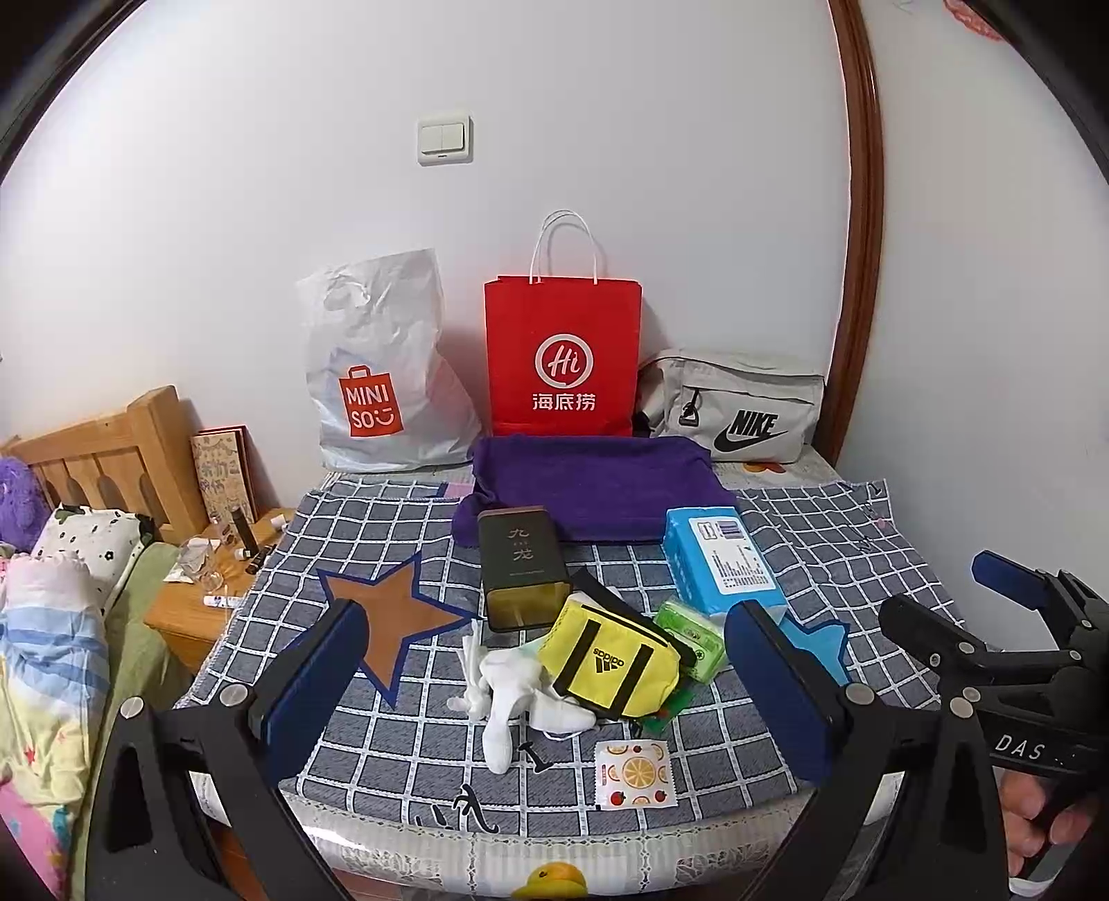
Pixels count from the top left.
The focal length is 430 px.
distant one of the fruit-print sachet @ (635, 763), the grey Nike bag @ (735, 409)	The grey Nike bag.
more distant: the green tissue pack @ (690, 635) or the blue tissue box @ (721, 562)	The blue tissue box.
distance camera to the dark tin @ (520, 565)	39.1cm.
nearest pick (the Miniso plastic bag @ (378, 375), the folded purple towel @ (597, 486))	The Miniso plastic bag.
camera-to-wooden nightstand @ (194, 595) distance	57.6cm.
